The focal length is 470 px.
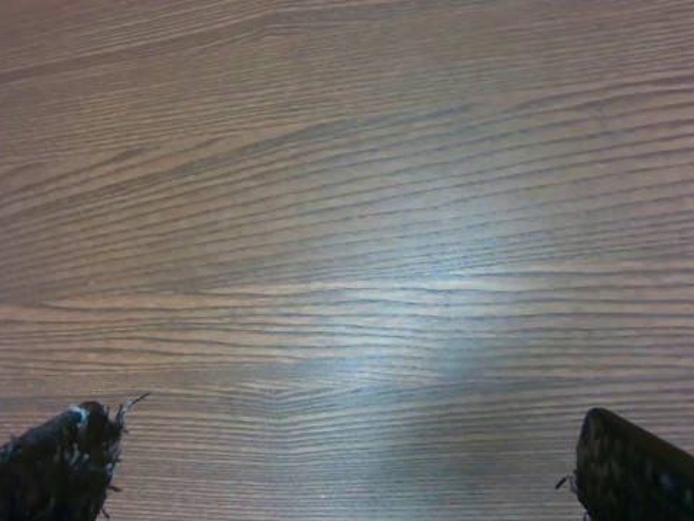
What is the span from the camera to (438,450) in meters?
0.30

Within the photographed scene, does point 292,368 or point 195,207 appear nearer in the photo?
point 292,368

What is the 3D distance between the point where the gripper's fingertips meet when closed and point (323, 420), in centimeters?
23.5

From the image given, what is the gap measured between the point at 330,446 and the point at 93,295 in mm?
219

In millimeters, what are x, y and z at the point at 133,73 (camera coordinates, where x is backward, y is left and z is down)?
(-399, 181, -159)

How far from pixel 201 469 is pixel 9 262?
0.24 meters

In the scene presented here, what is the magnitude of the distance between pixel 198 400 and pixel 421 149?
24.0 cm

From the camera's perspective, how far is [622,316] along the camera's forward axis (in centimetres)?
29.0

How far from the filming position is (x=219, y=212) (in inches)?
14.16

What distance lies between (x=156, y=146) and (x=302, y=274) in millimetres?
165

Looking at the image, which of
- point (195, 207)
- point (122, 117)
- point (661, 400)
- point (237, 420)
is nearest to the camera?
point (661, 400)

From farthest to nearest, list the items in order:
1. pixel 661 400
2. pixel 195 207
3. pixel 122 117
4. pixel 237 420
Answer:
pixel 122 117
pixel 195 207
pixel 237 420
pixel 661 400

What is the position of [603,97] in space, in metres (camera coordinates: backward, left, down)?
(-0.315, -0.175, -0.111)

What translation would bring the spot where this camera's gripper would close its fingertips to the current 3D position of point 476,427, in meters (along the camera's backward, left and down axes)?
(-0.202, -0.081, 0.072)

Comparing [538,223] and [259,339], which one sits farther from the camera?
[259,339]

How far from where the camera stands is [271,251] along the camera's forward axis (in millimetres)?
346

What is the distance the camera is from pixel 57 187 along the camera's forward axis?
15.55 inches

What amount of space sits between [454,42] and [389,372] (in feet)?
0.80

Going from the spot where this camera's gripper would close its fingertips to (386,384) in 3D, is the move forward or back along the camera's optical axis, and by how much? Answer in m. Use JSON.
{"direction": "forward", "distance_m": 0.218}

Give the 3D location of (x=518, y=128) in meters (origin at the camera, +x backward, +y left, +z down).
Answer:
(-0.323, -0.119, -0.092)

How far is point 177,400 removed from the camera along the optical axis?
1.121ft

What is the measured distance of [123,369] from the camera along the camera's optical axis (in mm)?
354

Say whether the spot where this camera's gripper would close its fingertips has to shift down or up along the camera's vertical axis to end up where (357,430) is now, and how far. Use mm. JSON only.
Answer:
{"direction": "down", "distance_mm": 78}

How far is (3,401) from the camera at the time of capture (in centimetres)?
37.1

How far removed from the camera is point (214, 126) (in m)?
0.37

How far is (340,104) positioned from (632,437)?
1.042 ft
